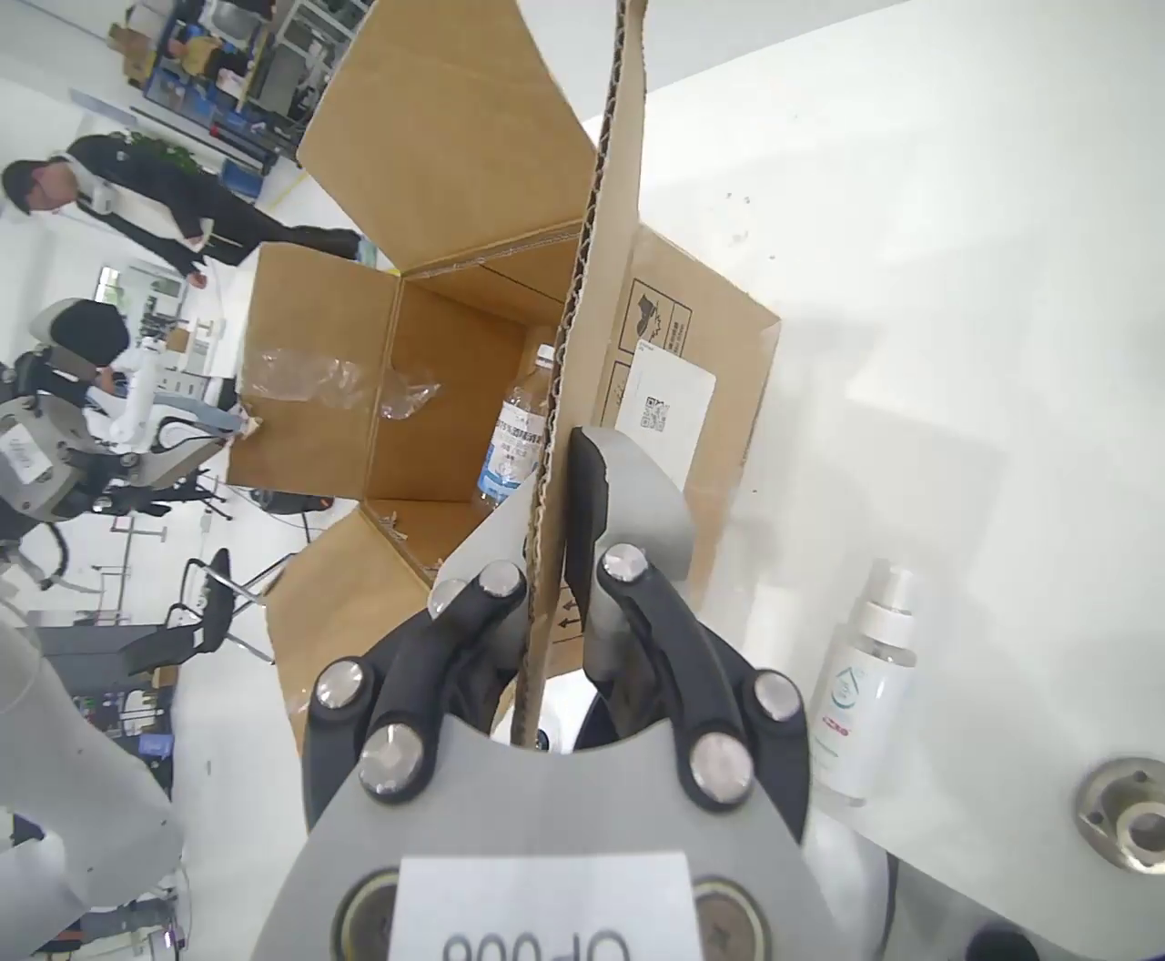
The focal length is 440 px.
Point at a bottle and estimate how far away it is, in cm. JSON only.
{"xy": [867, 675], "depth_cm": 23.4}
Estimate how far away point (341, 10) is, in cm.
347.1
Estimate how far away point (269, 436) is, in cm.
37.0
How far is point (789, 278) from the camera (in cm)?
33.0
